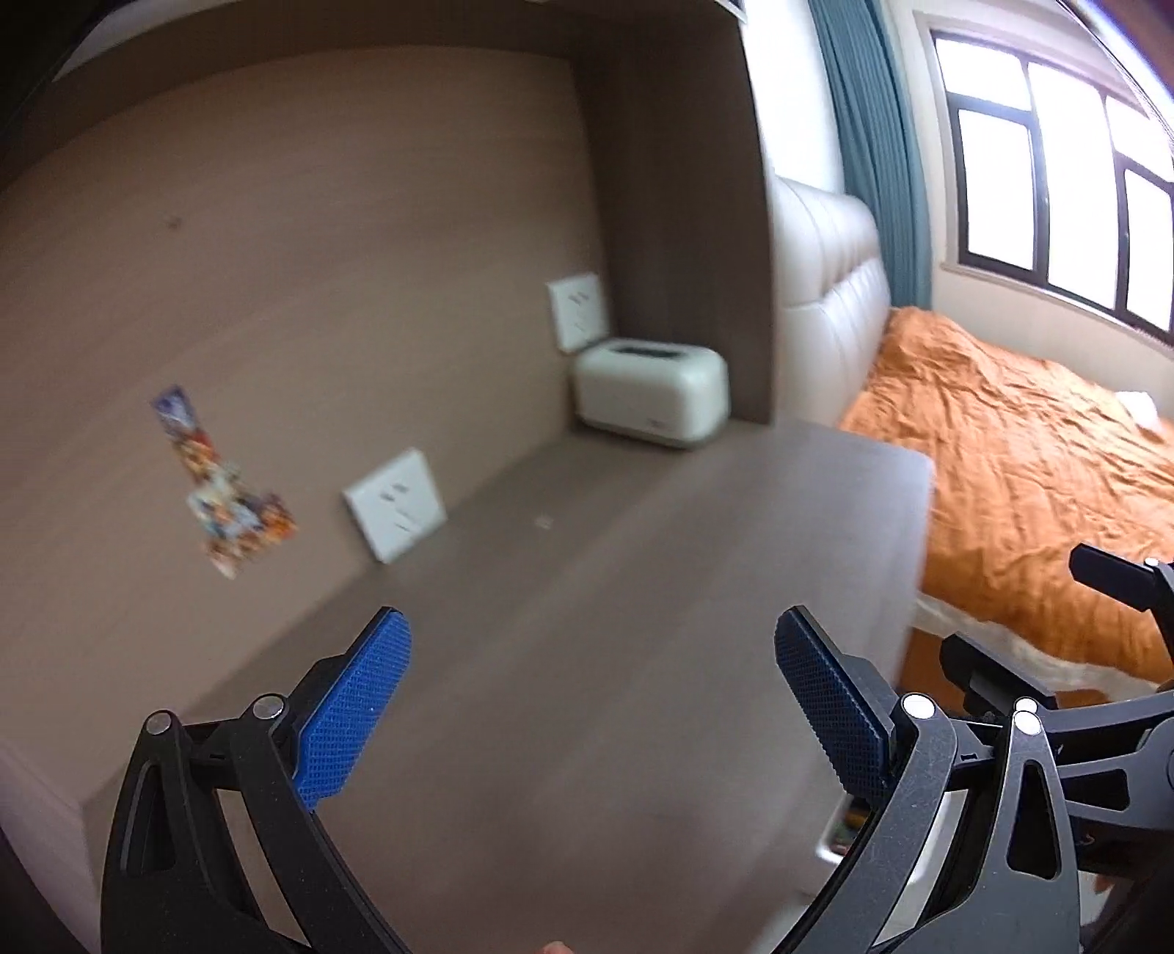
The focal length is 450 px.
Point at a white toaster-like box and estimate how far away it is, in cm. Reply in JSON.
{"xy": [642, 389], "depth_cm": 46.8}
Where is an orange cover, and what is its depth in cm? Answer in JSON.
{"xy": [960, 405], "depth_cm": 94.4}
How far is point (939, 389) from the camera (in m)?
1.03
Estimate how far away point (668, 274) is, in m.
0.48
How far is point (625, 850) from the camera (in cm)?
17.9
